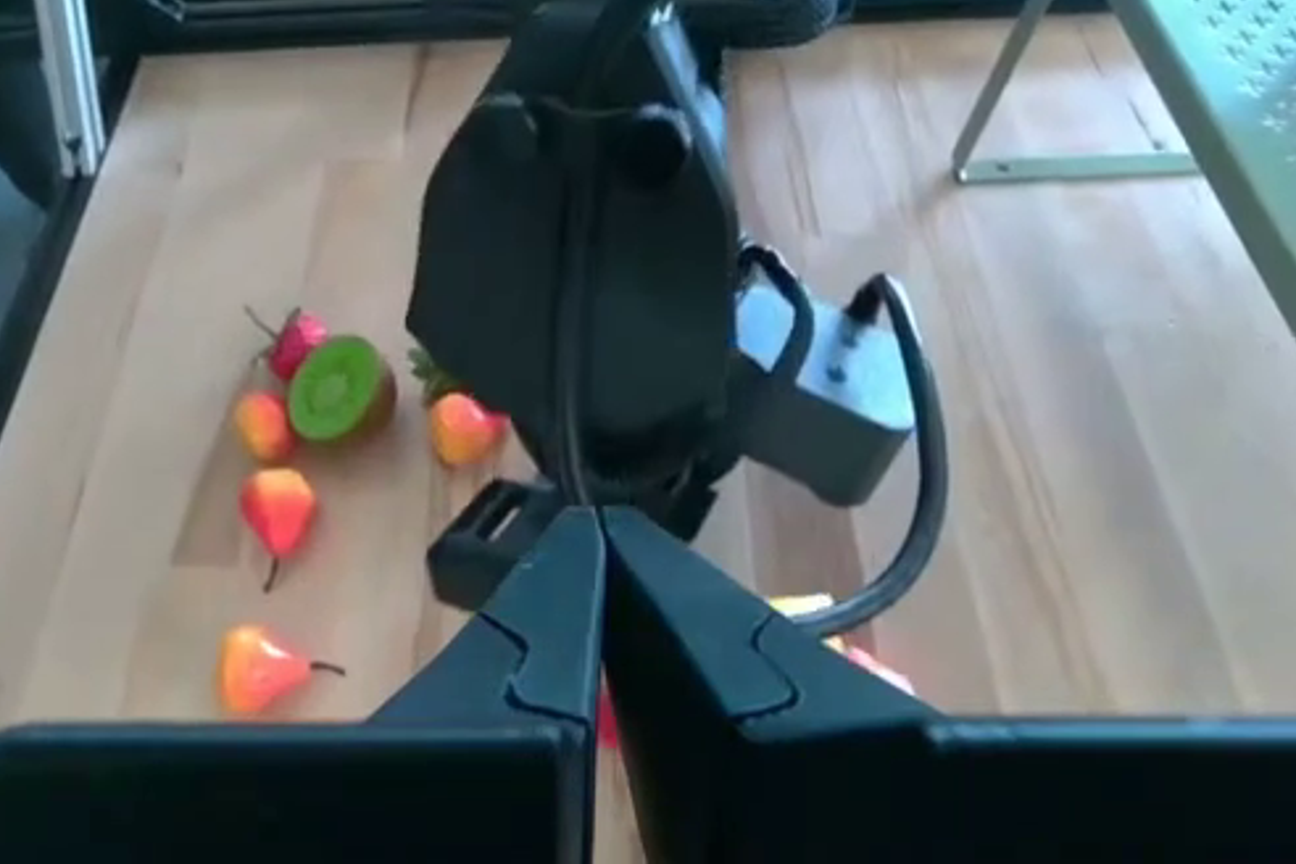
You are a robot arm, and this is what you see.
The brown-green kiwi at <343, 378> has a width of 50 millimeters.
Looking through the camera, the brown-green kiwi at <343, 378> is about 381 millimeters away.
